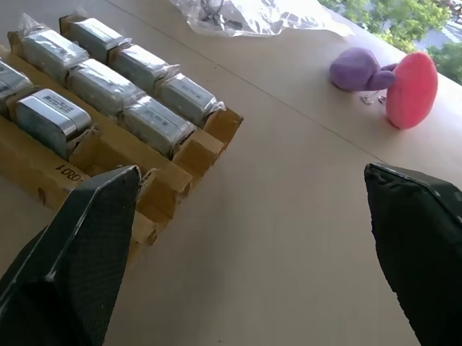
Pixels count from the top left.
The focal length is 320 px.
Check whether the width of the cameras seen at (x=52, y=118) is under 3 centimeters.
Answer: no
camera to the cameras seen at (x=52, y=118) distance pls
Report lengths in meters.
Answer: Roughly 0.197 meters.
